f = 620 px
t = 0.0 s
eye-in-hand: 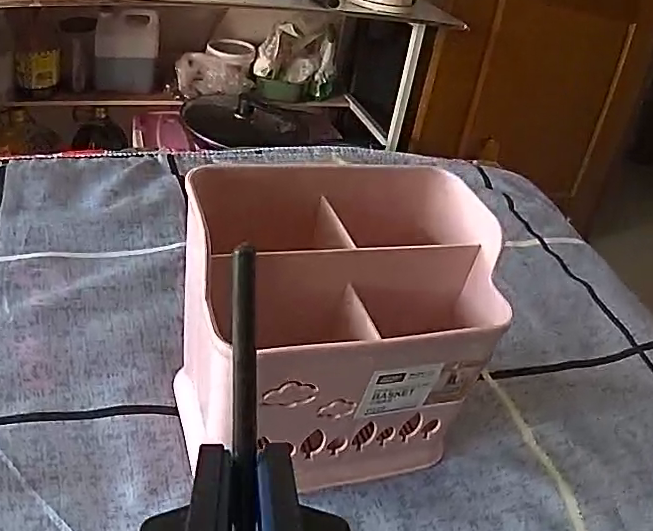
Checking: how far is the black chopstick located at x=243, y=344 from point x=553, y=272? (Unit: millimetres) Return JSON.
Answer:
{"estimate_mm": 475}
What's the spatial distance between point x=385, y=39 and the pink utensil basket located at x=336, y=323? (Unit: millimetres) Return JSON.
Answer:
{"estimate_mm": 1419}
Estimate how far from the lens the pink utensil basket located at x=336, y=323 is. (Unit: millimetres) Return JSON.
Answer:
{"estimate_mm": 302}
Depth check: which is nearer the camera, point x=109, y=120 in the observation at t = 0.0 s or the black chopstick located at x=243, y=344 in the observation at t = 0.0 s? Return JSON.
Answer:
{"estimate": "black chopstick located at x=243, y=344 in the observation at t = 0.0 s"}
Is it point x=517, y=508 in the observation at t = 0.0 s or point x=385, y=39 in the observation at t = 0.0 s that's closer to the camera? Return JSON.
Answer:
{"estimate": "point x=517, y=508 in the observation at t = 0.0 s"}
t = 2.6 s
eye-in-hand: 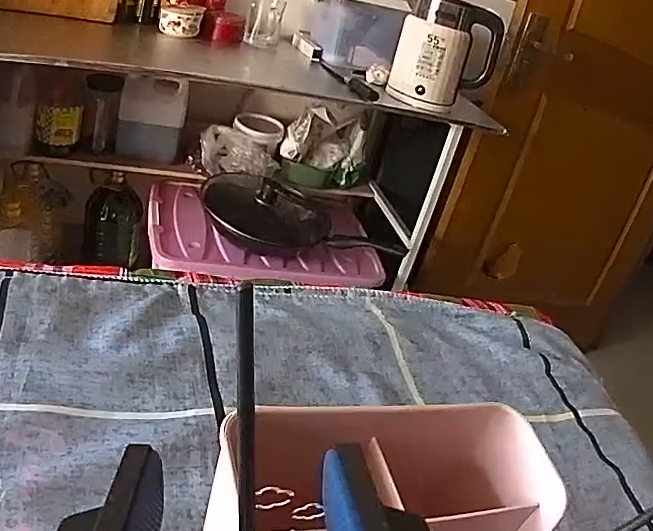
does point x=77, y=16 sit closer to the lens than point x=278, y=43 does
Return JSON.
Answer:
{"estimate": true}
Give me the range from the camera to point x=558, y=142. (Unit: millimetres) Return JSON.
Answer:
{"estimate_mm": 1488}
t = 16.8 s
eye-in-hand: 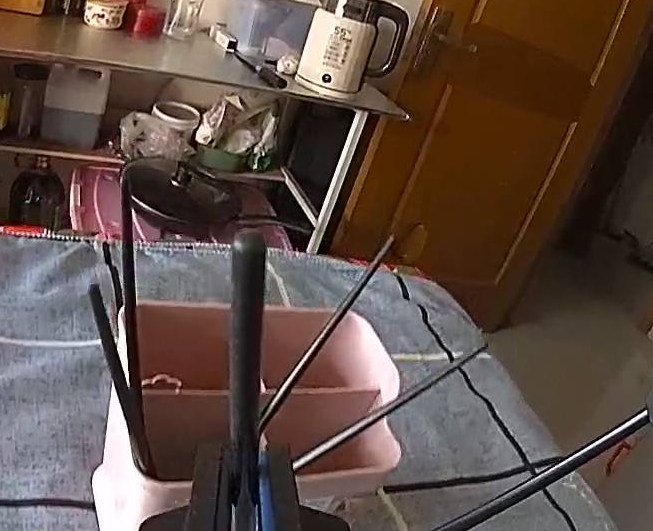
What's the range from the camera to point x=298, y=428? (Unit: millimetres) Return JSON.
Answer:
{"estimate_mm": 334}
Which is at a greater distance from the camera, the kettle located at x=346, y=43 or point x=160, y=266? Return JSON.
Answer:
{"estimate": "kettle located at x=346, y=43"}
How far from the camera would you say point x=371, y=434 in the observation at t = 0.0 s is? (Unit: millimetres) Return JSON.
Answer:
{"estimate_mm": 311}
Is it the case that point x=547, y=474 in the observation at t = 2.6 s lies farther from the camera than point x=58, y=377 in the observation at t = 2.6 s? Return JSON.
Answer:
{"estimate": false}
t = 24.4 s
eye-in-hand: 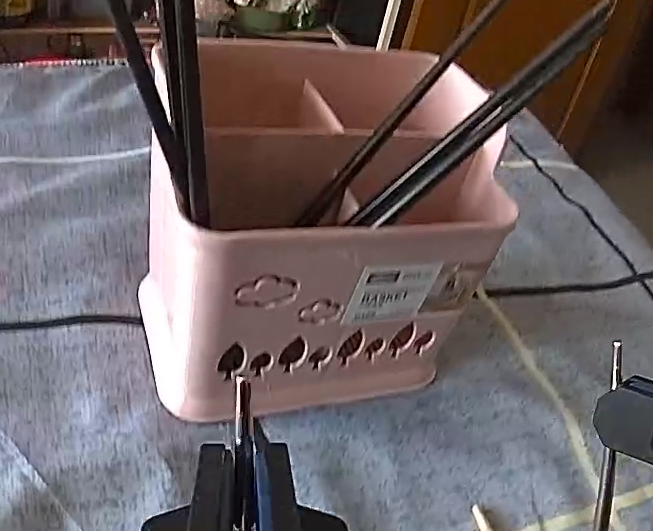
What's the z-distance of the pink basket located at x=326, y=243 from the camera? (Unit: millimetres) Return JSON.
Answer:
{"estimate_mm": 222}
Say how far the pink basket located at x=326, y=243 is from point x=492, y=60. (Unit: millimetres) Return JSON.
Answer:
{"estimate_mm": 1550}
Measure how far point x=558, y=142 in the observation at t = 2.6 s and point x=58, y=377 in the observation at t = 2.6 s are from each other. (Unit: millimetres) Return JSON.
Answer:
{"estimate_mm": 1405}
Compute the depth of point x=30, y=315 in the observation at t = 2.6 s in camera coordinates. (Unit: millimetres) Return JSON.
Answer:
{"estimate_mm": 435}
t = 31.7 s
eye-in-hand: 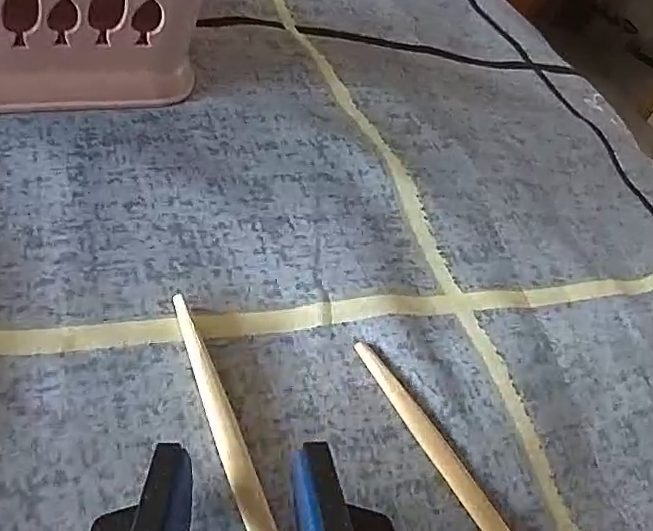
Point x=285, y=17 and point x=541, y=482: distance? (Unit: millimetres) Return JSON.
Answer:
{"estimate_mm": 228}
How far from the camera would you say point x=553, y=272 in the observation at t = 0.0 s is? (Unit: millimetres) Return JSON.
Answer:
{"estimate_mm": 538}
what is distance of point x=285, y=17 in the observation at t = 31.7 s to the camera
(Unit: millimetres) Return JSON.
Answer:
{"estimate_mm": 278}
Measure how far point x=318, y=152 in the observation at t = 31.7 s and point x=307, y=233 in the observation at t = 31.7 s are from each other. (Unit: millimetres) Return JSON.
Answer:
{"estimate_mm": 39}
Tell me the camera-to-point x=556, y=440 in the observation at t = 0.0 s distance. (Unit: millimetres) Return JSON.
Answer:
{"estimate_mm": 371}
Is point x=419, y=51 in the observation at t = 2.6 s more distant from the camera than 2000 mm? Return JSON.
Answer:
{"estimate": false}
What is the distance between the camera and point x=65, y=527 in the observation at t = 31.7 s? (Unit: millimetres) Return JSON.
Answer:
{"estimate_mm": 110}
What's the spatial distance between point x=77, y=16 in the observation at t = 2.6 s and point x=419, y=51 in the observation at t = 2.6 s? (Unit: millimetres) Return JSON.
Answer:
{"estimate_mm": 774}
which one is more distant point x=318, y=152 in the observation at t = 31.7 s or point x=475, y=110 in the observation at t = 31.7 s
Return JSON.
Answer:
{"estimate": "point x=475, y=110 in the observation at t = 31.7 s"}
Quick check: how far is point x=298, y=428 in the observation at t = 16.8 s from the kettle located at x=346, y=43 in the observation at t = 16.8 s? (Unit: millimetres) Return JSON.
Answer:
{"estimate_mm": 1090}
